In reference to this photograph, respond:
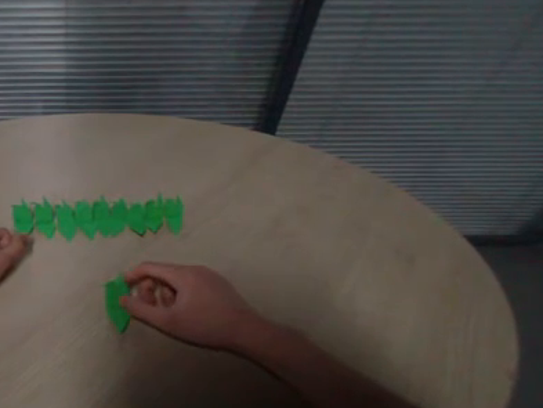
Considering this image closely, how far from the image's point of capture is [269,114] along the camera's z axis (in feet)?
4.388

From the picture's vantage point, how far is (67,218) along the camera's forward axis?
500 millimetres

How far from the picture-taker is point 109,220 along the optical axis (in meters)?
0.522

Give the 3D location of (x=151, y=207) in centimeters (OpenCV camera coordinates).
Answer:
(-14.7, 0.8, 55.8)

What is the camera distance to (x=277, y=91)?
1.264 m

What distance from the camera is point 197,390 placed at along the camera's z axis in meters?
0.344

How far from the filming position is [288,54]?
1202mm

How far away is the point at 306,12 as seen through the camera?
1.123m

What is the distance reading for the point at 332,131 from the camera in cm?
140.4

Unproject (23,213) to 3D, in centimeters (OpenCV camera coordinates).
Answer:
(-29.3, 1.7, 47.5)

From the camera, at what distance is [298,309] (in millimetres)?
484

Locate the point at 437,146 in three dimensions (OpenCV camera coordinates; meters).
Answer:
(0.458, -0.237, 1.660)
